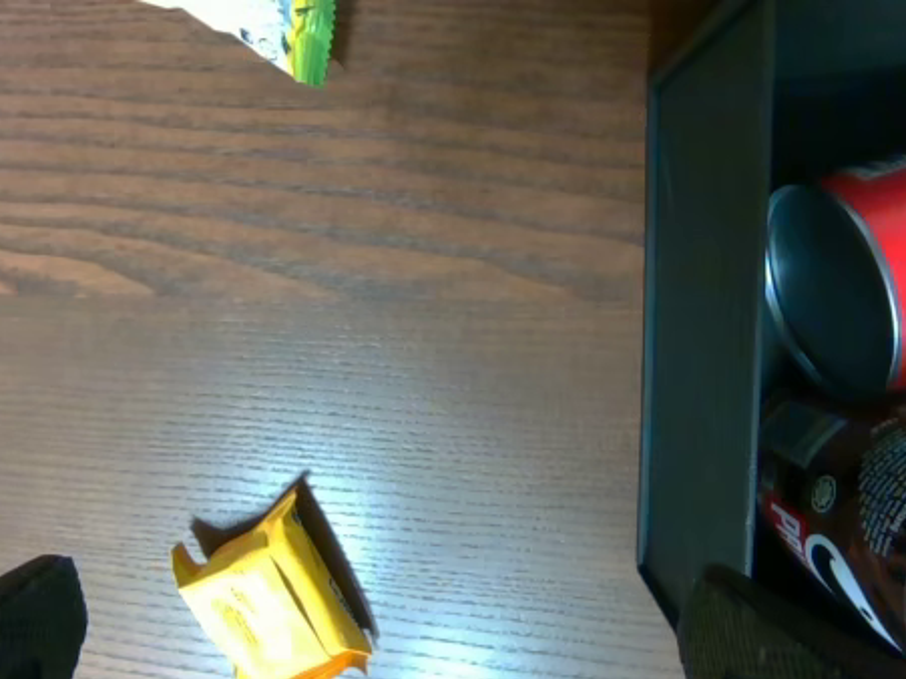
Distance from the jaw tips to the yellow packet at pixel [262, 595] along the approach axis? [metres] Approx. 0.108 metres
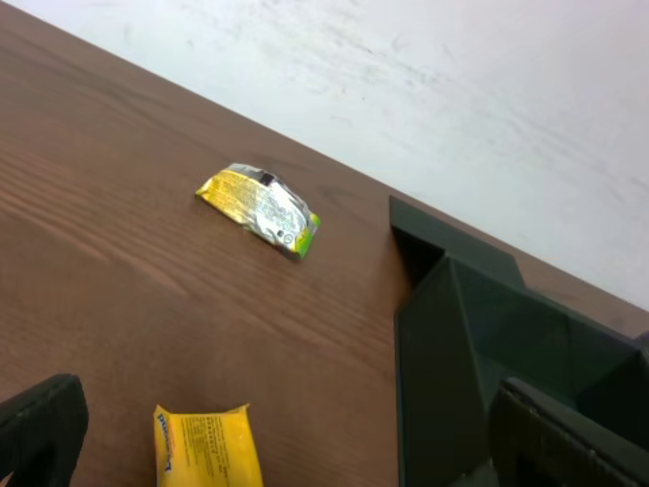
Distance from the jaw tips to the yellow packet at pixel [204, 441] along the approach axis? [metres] Approx. 0.082 metres
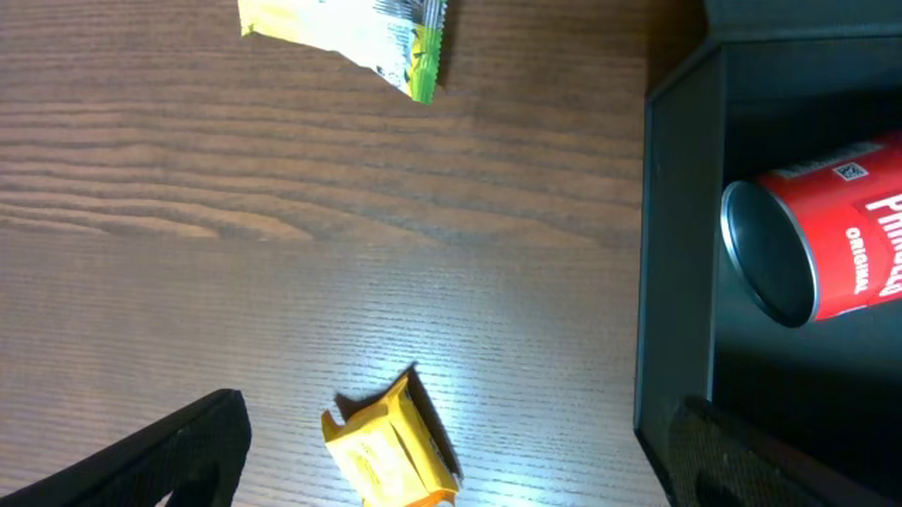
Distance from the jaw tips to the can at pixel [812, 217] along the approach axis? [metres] Approx. 0.088 metres
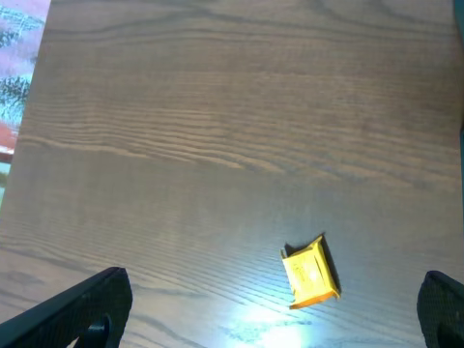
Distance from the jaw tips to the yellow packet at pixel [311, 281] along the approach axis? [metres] Approx. 0.206 metres
